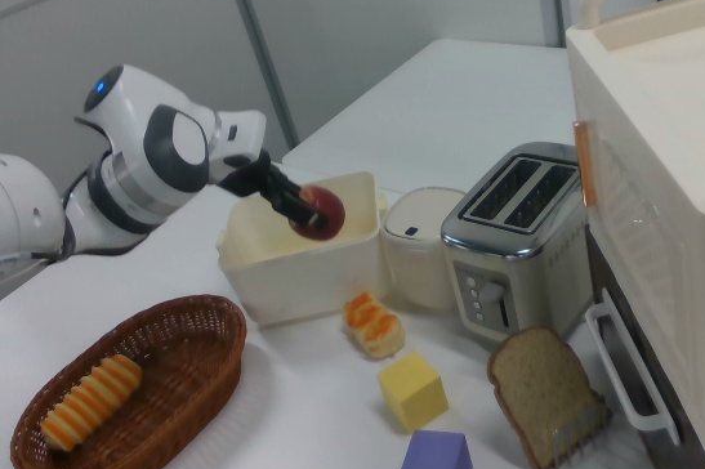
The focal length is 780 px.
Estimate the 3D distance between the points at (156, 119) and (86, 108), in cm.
8.8
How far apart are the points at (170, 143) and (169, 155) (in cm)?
1.3
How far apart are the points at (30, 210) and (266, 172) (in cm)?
40.5
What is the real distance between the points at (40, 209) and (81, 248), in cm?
21.1
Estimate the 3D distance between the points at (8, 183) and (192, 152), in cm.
25.6
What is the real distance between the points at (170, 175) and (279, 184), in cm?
22.1
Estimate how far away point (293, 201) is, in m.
1.03
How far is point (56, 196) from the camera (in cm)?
68.4
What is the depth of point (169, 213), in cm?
89.4
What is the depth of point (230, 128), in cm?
97.0
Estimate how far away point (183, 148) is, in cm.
87.1
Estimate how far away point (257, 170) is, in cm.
102.2
